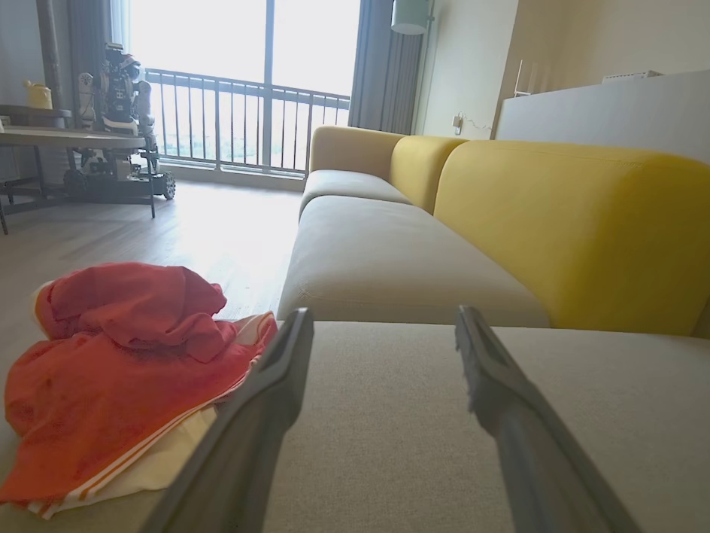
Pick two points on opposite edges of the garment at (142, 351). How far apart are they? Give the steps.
True span ~ 18.0 cm
Edges: (87, 503), (173, 267)
Apparent span = sqrt((173 - 87)**2 + (503 - 267)**2) = 251 px
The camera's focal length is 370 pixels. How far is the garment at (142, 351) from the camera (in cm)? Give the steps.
Depth = focal length * true span / apparent span = 370 * 18.0 / 251 = 26.5 cm
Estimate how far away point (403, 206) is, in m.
1.525
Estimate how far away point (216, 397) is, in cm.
30.9
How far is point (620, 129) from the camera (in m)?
1.054
